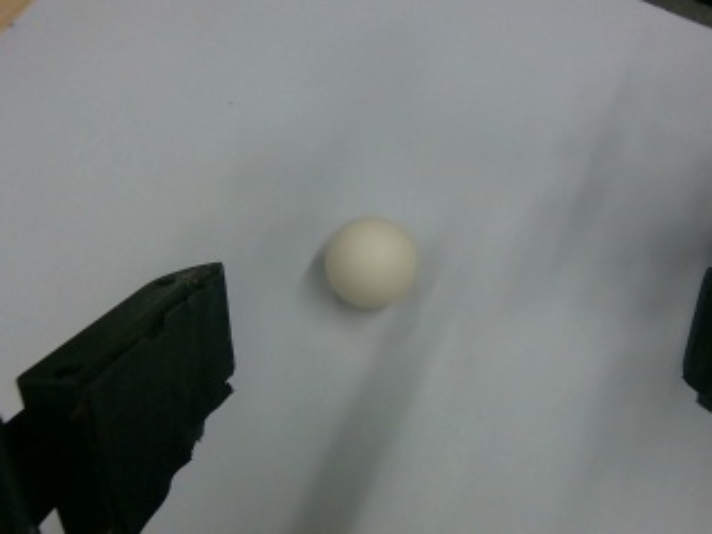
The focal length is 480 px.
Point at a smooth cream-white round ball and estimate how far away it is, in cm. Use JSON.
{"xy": [372, 250], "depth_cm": 19.8}
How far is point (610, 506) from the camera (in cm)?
21.0
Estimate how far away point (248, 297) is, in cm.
22.5
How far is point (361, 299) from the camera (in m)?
0.205
